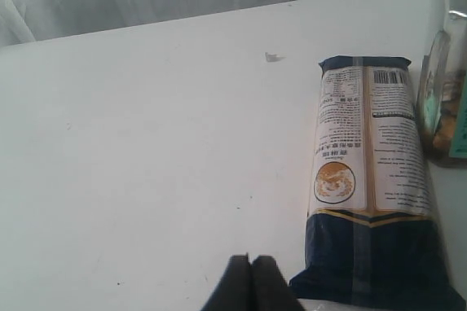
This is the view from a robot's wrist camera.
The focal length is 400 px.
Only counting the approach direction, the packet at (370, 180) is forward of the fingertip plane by 6.4 inches.
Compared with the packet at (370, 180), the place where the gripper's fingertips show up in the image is lower.
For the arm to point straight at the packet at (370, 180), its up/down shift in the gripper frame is 1.1 inches down.
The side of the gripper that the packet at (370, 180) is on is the right.
